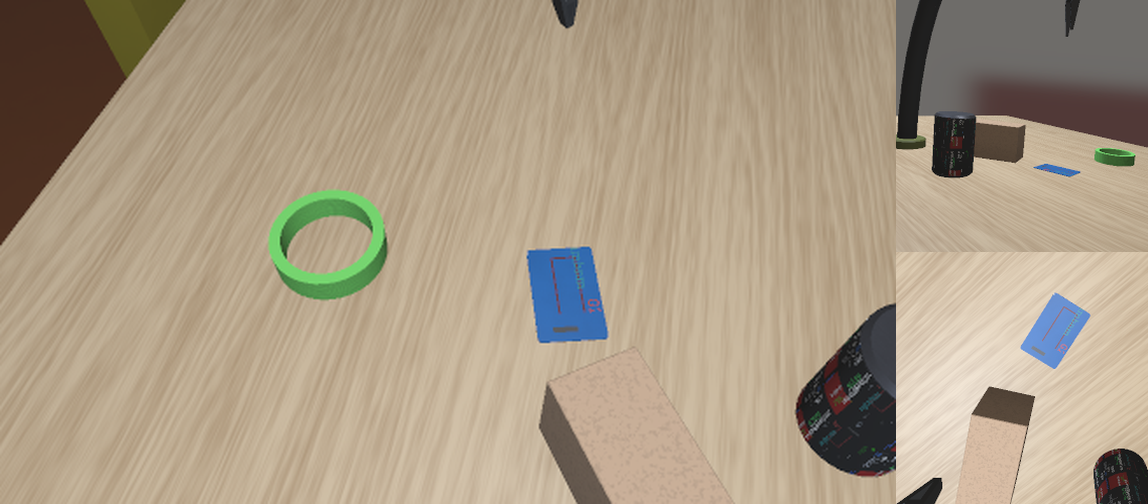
Is it the case that the box at pixel (993, 456) lies farther from the camera than point (940, 467)? -> No.
Distance of the card at pixel (1055, 331) from the lens? Answer in centimeters. Digits only. -> 40.1
From the camera, how far is point (1132, 365)? Answer in centimeters. Digits only. -> 40.3
What depth does the camera see point (1037, 403) at? Answer in centimeters. Digits only. -> 44.1
What's the camera's distance to point (1074, 356)? Answer in centimeters. Digits only. -> 41.0
How far from the camera would you say point (1144, 360) is? Answer in centimeters. Digits only. -> 39.8
Checking: how far is point (1130, 458) from the box at pixel (993, 456)? Answer in centimeters. Digits only. -> 17.7
Please tell me the depth of point (1130, 458) as seen from the camera. Answer in centimeters. Digits only. -> 42.4
